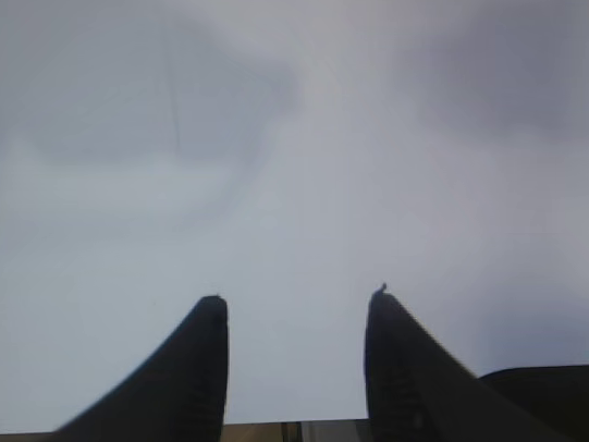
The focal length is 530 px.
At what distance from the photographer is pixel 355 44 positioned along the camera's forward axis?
243 millimetres

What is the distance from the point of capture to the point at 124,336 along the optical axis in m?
0.270

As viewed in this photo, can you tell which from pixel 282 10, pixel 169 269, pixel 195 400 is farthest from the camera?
pixel 169 269

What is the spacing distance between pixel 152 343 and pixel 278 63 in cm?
15.0

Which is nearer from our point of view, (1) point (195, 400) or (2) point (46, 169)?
(1) point (195, 400)

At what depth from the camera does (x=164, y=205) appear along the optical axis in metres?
0.256

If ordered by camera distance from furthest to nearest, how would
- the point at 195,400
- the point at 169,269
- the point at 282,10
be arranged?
the point at 169,269 → the point at 282,10 → the point at 195,400

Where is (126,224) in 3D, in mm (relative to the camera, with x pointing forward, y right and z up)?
(258, -81, -2)

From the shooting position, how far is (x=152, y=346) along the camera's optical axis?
10.68 inches

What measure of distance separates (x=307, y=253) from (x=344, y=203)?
3.1 centimetres

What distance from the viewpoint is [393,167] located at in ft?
0.839

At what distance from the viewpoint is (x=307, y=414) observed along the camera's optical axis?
280mm

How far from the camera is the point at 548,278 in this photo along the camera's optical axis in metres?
0.270

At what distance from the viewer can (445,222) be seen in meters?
0.262

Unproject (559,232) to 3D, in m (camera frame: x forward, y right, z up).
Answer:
(0.265, 0.128, -0.005)

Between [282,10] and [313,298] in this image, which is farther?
[313,298]

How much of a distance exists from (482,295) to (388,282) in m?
0.048

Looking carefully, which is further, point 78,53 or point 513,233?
point 513,233

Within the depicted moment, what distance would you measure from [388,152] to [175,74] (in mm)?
106

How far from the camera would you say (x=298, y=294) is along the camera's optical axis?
0.268m

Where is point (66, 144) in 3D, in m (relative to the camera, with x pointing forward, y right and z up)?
(0.249, -0.106, 0.036)

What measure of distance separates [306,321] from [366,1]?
155 mm

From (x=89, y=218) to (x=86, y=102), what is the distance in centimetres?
5.5
